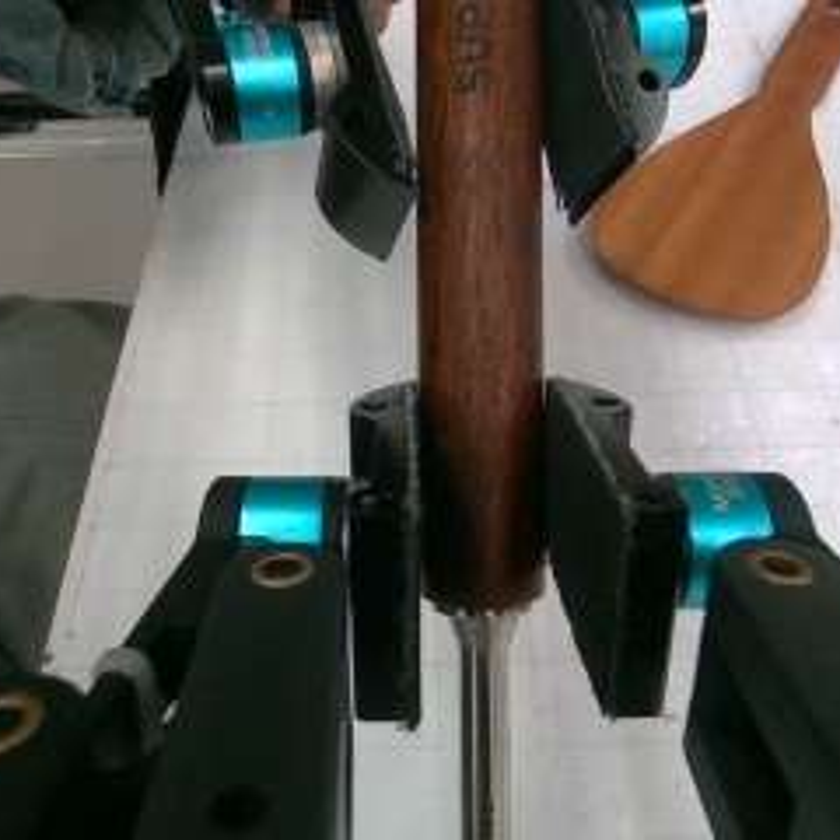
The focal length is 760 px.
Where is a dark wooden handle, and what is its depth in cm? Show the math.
Pixel: (474, 33)
Endpoints: (421, 304), (540, 304)
Span in the image = 540 - 421 = 119 px
Actual span: about 1.5 cm
Distance from the camera = focal length * actual span / span in the image = 760 * 1.5 / 119 = 9.6 cm
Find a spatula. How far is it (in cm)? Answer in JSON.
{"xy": [712, 218], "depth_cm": 25.9}
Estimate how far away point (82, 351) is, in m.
0.321
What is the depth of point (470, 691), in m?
0.099
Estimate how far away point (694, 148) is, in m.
0.280
